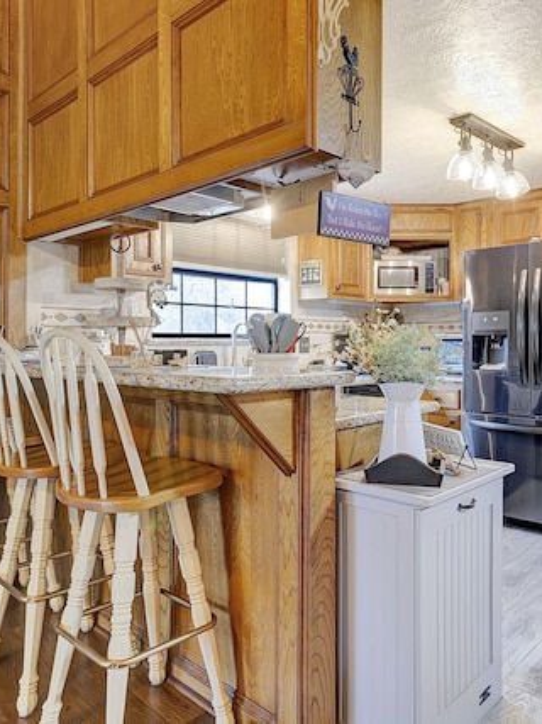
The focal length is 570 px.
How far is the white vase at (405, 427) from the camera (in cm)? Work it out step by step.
Endpoints: (404, 381), (402, 454)
Actual span ~ 20.2 cm
Span in pixels = sqrt((404 - 402)**2 + (454 - 381)**2) = 73 px
Distance = focal length * actual span / span in pixels = 570 * 20.2 / 73 = 157.7 cm
